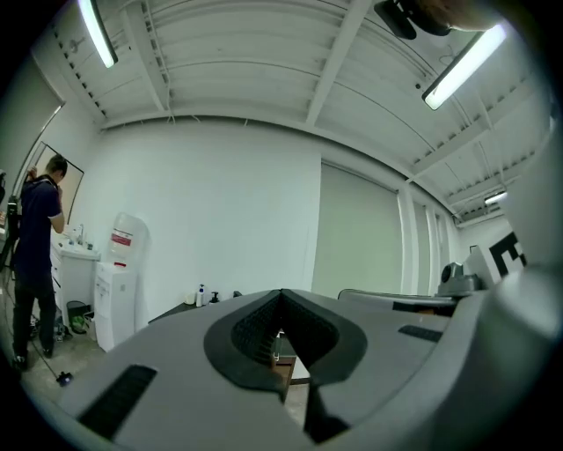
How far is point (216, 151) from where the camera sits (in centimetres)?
124.0

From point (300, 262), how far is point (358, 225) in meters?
0.936

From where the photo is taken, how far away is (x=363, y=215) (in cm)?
155.0

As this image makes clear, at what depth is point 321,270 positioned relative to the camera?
4.186ft

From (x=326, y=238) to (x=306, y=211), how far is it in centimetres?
39.4

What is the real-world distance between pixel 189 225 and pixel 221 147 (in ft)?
2.934

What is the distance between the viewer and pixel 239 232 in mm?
1078

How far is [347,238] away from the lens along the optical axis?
4.668 ft

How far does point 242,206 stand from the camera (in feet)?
3.727

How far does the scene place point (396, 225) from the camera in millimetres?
1646

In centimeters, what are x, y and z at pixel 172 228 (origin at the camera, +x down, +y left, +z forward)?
(2.8, 95.6, 98.3)

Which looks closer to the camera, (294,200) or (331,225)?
(294,200)

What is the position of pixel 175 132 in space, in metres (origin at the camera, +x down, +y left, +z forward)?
(-1.199, 1.361, 1.228)

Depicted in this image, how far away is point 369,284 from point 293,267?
3.405ft

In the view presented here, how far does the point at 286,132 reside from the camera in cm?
146.0

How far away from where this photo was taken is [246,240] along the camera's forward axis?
1.072m

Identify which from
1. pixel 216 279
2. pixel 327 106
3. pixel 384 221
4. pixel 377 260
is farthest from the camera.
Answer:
pixel 384 221

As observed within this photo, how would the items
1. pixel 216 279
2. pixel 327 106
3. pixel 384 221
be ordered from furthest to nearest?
pixel 384 221 → pixel 327 106 → pixel 216 279

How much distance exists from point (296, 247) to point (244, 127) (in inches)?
60.40

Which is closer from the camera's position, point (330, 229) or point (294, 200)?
point (294, 200)

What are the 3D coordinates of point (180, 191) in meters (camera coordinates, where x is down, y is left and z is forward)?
(-0.324, 0.958, 1.072)

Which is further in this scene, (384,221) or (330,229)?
(384,221)

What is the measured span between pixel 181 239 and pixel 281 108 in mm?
1758
